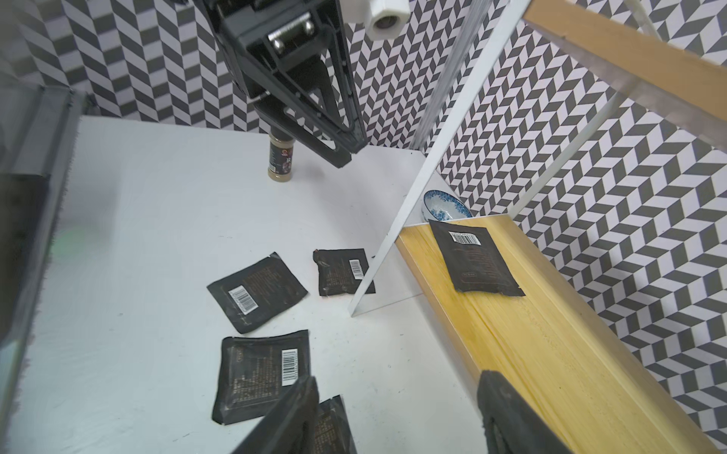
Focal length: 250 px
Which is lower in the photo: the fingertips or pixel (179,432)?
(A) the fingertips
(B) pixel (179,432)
(B) pixel (179,432)
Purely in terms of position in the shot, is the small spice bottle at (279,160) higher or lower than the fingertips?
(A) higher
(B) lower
(A) higher
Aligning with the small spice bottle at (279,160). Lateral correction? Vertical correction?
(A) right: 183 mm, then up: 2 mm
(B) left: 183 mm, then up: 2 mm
(B) left: 183 mm, then up: 2 mm
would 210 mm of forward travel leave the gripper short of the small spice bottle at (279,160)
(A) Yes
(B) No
(A) Yes
